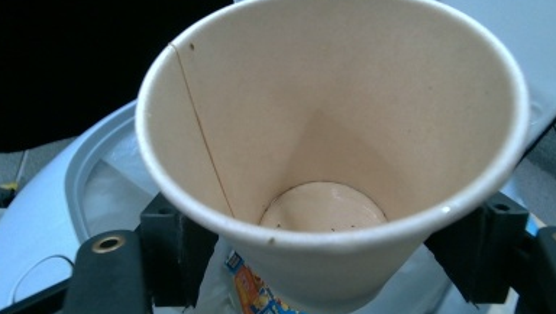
Seen from the camera, the surface at (39, 159) lies at a depth of one hundred fifty-two centimetres.
Seen from the camera, the surface at (25, 158) lies at a depth of one hundred fifty-three centimetres.
The distance from the camera to the surface at (167, 71) is seven centimetres.
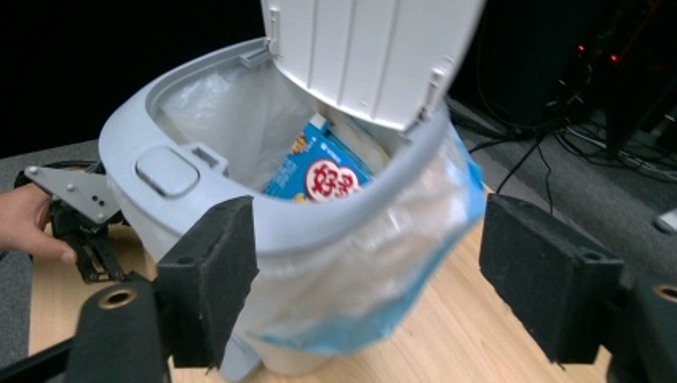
Seen from the camera, the surface at (173, 91) lies at a depth of twenty-five centimetres.
Seen from the camera, the surface at (652, 78) lies at a depth of one hundred thirty-four centimetres.
The distance from the camera to the surface at (404, 332) is thirty-eight centimetres.
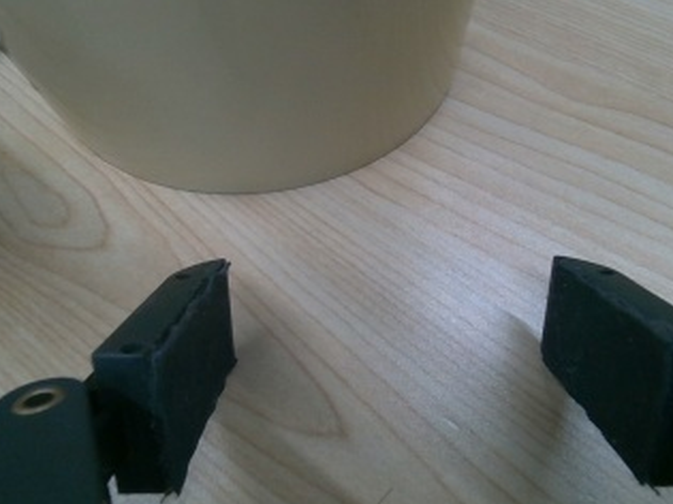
Seen from the camera, the surface at (622, 441) lies at a depth of seven centimetres.
Seen from the camera, the surface at (582, 101) lies at a depth of fourteen centimetres.
The distance from the camera to the surface at (558, 97) is fourteen centimetres.
